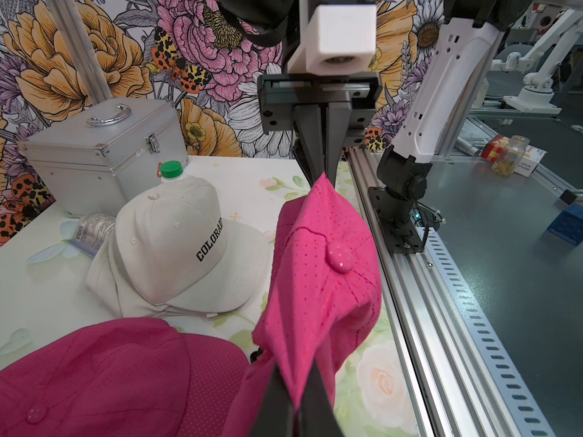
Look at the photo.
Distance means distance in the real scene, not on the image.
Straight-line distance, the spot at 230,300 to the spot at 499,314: forty-two centimetres.
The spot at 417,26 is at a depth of fifty-seven centimetres.
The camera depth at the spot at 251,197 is fifty-nine centimetres.
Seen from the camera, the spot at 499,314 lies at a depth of thirty-eight centimetres.
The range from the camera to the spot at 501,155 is sixty-six centimetres.
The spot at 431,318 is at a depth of thirty-eight centimetres.
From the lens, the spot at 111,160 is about forty-four centimetres away.
